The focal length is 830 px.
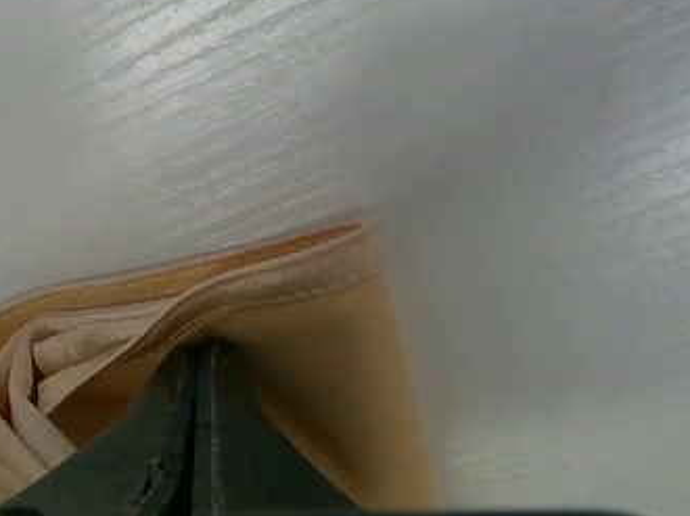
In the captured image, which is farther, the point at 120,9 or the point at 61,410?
the point at 61,410

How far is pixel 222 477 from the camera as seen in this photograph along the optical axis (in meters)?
0.086

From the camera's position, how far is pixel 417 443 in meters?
0.149

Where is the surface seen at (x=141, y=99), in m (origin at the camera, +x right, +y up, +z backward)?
(-0.033, 0.026, -0.131)

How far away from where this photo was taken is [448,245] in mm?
134

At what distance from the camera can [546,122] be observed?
125mm

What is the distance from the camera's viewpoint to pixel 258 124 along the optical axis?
13.0 cm

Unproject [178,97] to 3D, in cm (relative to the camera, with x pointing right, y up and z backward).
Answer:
(-2.7, 2.6, -13.0)

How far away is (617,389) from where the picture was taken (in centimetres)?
14.0

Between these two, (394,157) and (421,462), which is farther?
(421,462)

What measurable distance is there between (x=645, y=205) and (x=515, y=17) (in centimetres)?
3.4

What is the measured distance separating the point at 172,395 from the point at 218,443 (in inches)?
0.80

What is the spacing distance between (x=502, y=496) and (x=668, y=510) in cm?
2.7

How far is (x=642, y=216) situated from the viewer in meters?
0.128

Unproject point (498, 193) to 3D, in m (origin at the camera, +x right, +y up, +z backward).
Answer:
(0.023, 0.010, -0.130)

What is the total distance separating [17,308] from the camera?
0.489 feet

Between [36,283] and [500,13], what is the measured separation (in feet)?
0.302

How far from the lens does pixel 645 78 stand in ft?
0.397

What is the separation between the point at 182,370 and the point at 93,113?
4.5cm
